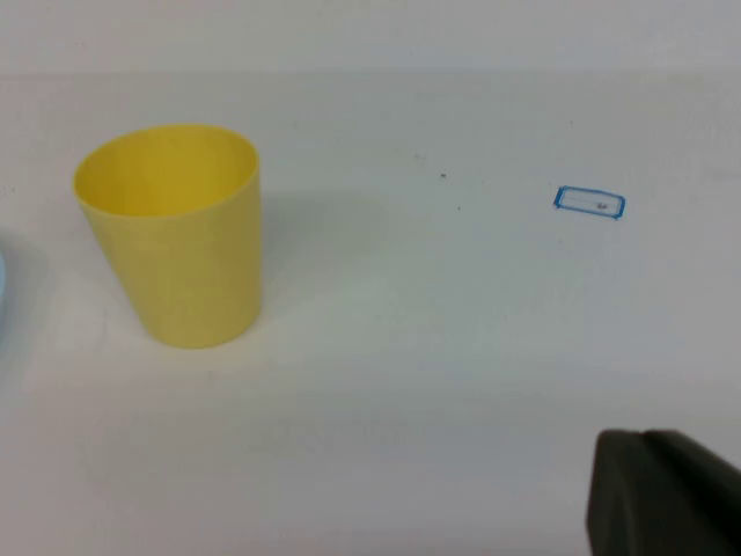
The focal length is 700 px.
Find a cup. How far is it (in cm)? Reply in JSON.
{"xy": [174, 235], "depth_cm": 27.0}
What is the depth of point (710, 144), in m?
0.424
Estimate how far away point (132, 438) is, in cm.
28.1
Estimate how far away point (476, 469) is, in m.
0.263
